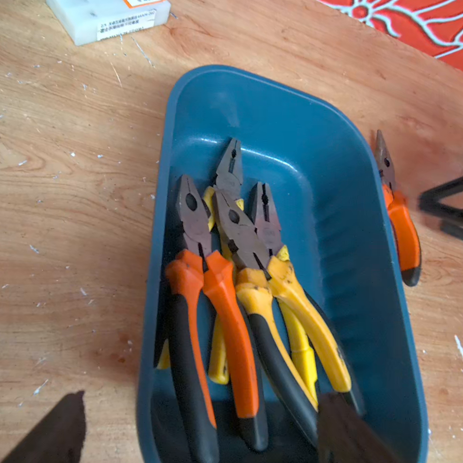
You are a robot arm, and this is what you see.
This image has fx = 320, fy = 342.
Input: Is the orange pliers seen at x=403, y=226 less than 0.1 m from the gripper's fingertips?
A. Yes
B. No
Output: B. No
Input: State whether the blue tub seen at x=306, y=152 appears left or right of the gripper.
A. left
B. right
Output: B. right
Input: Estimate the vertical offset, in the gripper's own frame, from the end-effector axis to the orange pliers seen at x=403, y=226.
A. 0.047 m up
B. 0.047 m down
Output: B. 0.047 m down
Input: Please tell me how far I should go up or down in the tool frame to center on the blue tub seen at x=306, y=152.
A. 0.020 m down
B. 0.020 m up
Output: B. 0.020 m up
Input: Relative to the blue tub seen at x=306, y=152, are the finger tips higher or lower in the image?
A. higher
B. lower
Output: B. lower
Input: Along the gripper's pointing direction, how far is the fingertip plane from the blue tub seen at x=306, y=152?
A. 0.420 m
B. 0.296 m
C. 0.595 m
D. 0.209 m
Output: D. 0.209 m
